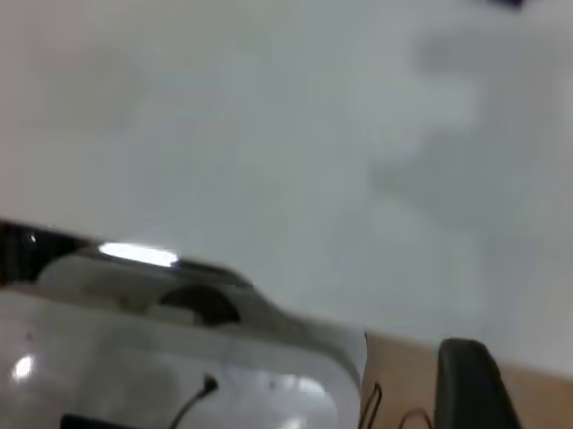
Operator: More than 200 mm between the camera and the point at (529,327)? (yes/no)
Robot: yes
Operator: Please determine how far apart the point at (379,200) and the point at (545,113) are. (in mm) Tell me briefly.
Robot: About 122 mm apart.
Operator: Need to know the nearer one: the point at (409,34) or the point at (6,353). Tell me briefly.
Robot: Pretty sure it's the point at (409,34).
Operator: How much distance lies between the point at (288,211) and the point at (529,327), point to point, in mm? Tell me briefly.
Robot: Straight line: 187 mm.
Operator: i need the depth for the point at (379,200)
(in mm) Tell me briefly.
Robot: Looks like 472 mm.
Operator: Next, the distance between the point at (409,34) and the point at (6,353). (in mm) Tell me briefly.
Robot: It's about 480 mm.
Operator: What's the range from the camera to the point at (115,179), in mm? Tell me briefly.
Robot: Somewhere near 496 mm.
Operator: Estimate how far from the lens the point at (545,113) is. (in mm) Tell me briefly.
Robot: 446 mm or so.
